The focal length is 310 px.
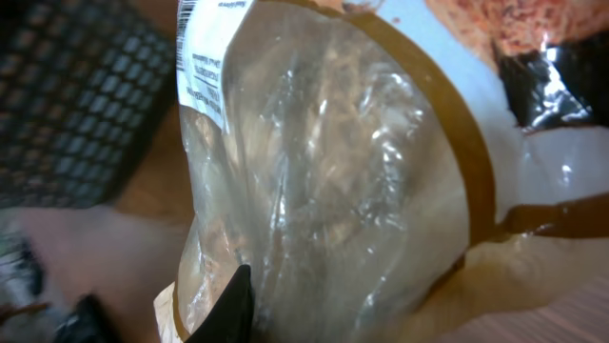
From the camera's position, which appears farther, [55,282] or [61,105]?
[55,282]

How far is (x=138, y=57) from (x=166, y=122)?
0.126 m

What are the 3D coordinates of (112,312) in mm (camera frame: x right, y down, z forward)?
(-315, 236, 510)

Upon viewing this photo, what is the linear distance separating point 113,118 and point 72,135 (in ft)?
0.212

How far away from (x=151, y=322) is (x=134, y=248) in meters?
0.130

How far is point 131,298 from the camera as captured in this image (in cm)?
49.9

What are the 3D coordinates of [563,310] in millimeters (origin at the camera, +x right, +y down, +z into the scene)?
(229, 122, 268)

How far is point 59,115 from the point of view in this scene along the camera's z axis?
0.444m

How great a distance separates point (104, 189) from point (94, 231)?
0.103 m

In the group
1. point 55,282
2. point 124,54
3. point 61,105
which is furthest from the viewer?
point 55,282

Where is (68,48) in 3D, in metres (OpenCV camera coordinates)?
(-0.318, -0.167, 0.418)

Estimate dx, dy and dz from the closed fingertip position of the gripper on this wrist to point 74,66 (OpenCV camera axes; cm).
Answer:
(-32.1, -18.2, 33.7)

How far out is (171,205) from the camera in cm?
51.8

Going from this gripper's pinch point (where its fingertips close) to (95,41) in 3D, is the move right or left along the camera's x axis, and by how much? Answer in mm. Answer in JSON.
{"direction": "left", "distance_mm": 297}

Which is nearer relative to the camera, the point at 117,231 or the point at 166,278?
the point at 166,278

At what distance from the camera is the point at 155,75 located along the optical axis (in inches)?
21.15

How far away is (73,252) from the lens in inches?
23.72

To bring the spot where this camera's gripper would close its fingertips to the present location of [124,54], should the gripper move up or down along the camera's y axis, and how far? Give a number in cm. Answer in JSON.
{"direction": "up", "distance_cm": 21.5}

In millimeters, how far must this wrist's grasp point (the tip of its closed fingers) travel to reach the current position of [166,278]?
458

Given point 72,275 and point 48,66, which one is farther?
point 72,275

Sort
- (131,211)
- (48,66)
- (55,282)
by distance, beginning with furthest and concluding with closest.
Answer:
1. (55,282)
2. (131,211)
3. (48,66)

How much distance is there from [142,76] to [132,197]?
219 mm

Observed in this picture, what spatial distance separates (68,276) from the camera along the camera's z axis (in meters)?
0.588

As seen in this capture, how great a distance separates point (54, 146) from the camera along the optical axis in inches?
17.98

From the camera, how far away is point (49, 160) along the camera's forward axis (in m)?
0.460

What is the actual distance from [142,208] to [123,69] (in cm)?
23.7

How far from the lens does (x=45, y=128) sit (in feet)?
1.434
